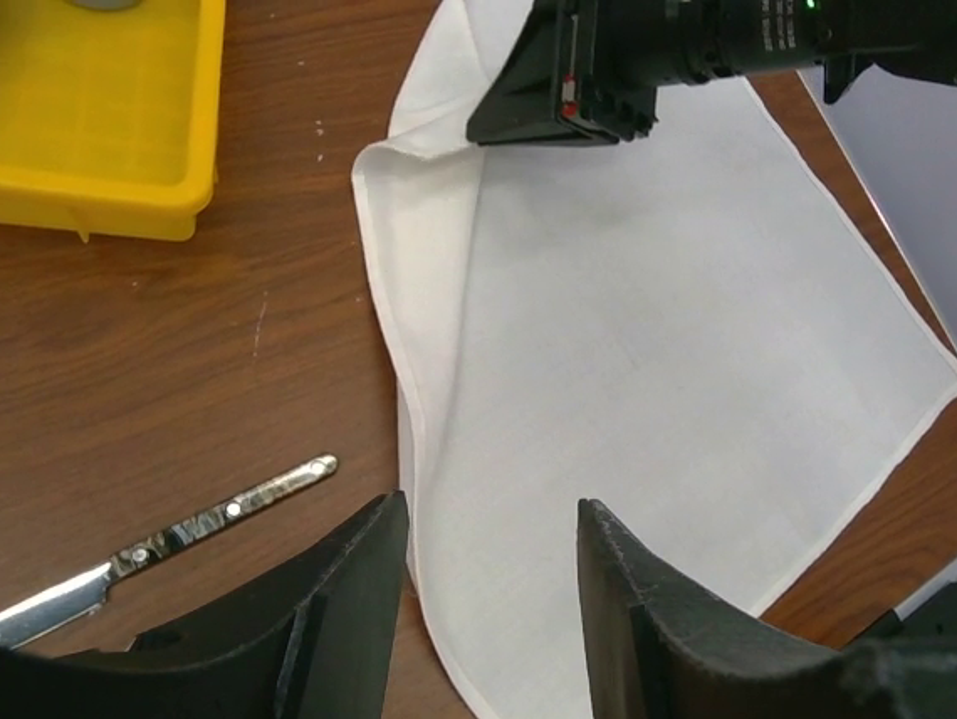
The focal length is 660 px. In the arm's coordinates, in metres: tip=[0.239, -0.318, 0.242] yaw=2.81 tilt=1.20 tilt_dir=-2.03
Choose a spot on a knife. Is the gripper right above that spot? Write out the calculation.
Knife: pixel (81, 595)
Spot straight below the gripper: (373, 585)
Offset right in the image: about -0.135 m
Offset up in the image: about -0.008 m
Image right, in the arm's axes = (cos(yaw), sin(yaw)) = (cos(2.81), sin(2.81)) = (-0.946, 0.326)
Image up, in the arm's axes = (-sin(yaw), cos(yaw)) = (-0.326, -0.946)
Move = offset right * image right + offset up * image up = -0.135 * (-0.946, 0.326) + (-0.008) * (-0.326, -0.946) = (0.130, -0.036) m
Target = tip + move = (0.239, -0.318) + (0.130, -0.036) = (0.369, -0.354) m
Length of the move = sqrt(0.130^2 + (-0.036)^2) = 0.135 m
Lined up (within 0.02 m)? 0.135 >= 0.02, so no
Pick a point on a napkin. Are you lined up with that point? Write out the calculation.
Napkin: pixel (655, 326)
Spot straight below the gripper: (373, 585)
Offset right in the image: about 0.182 m
Offset up in the image: about 0.180 m
Image right, in the arm's axes = (cos(yaw), sin(yaw)) = (cos(2.81), sin(2.81)) = (-0.946, 0.326)
Image up, in the arm's axes = (-sin(yaw), cos(yaw)) = (-0.326, -0.946)
Move = offset right * image right + offset up * image up = 0.182 * (-0.946, 0.326) + 0.180 * (-0.326, -0.946) = (-0.231, -0.111) m
Target = tip + move = (0.239, -0.318) + (-0.231, -0.111) = (0.008, -0.429) m
Length of the move = sqrt((-0.231)^2 + (-0.111)^2) = 0.256 m
Lined up (within 0.02 m)? 0.256 >= 0.02, so no
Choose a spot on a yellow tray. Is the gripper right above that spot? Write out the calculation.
Yellow tray: pixel (96, 99)
Spot straight below the gripper: (373, 585)
Offset right in the image: about -0.177 m
Offset up in the image: about 0.263 m
Image right, in the arm's axes = (cos(yaw), sin(yaw)) = (cos(2.81), sin(2.81)) = (-0.946, 0.326)
Image up, in the arm's axes = (-sin(yaw), cos(yaw)) = (-0.326, -0.946)
Move = offset right * image right + offset up * image up = -0.177 * (-0.946, 0.326) + 0.263 * (-0.326, -0.946) = (0.082, -0.306) m
Target = tip + move = (0.239, -0.318) + (0.082, -0.306) = (0.321, -0.624) m
Length of the move = sqrt(0.082^2 + (-0.306)^2) = 0.317 m
Lined up (within 0.02 m)? 0.317 >= 0.02, so no
